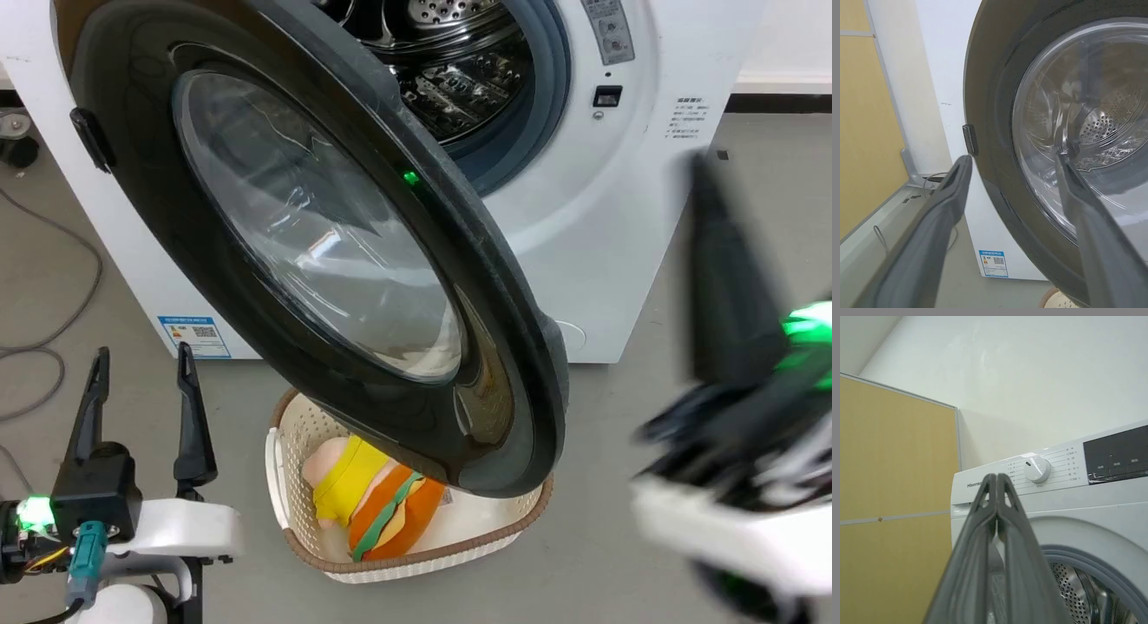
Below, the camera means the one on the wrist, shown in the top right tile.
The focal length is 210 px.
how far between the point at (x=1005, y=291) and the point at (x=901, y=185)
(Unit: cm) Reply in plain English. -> Measured in 3D, the distance from the point at (x=1005, y=291) to the point at (x=901, y=185) is 73.7 centimetres.
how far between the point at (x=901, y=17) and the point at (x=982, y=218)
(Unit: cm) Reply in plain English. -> Measured in 3D, the distance from the point at (x=901, y=17) to the point at (x=982, y=218) is 85.1 centimetres.
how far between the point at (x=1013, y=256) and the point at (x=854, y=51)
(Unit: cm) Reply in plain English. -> Measured in 3D, the distance from the point at (x=1013, y=256) to the point at (x=854, y=51) is 90.3 centimetres.
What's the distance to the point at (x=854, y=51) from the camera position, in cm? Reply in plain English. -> The point at (x=854, y=51) is at a depth of 80.4 centimetres.
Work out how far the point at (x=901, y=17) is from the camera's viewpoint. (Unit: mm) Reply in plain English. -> The distance from the camera to the point at (x=901, y=17) is 849 millimetres.
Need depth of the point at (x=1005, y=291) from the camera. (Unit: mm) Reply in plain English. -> The camera is separated from the point at (x=1005, y=291) by 598 millimetres.
